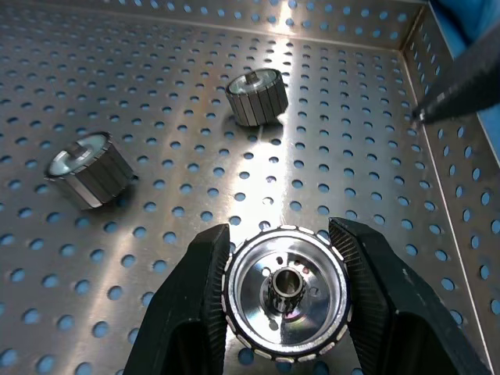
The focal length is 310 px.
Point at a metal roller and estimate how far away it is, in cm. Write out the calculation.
Position in the image: (255, 94)
Opposite edges: (231, 106), (284, 88)
Size in pixels = √((284 - 231)² + (106 - 88)²) = 56 px
Real size ≈ 3.8 cm
Distance from the camera = focal length × real size / size in pixels = 310 × 3.8 / 56 = 21.0 cm
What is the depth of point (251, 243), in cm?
9.4
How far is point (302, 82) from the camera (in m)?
0.259
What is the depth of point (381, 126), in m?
0.229
